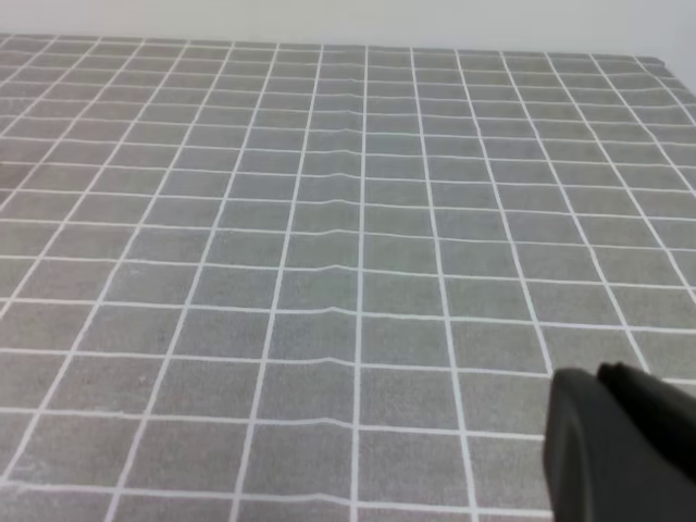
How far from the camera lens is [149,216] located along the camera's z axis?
46.5 centimetres

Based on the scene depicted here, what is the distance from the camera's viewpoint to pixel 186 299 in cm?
39.0

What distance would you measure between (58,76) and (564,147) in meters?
0.51

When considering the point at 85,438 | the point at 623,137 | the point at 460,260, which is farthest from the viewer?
the point at 623,137

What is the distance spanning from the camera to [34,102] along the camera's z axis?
0.63 m

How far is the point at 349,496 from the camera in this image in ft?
0.93

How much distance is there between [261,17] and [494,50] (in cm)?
27.9

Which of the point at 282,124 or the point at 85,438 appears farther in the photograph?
the point at 282,124

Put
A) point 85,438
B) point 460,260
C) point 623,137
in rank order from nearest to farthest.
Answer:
point 85,438
point 460,260
point 623,137

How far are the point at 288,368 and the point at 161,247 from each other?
0.469 ft

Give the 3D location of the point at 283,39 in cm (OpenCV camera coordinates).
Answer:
(-6.3, -28.9, 79.8)

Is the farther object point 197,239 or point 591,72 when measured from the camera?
point 591,72

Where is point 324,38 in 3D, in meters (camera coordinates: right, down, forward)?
(-0.014, -0.289, 0.796)

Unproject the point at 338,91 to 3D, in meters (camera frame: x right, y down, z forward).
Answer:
(0.003, -0.191, 0.674)

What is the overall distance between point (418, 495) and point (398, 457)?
21 millimetres

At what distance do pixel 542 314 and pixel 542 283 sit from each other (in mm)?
33

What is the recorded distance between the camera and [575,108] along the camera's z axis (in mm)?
657

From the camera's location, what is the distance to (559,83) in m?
0.71

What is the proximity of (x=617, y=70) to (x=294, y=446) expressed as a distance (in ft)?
2.10

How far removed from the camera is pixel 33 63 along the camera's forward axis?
717mm

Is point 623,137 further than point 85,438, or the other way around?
point 623,137

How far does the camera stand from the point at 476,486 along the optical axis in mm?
289

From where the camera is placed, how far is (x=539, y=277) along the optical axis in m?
0.42
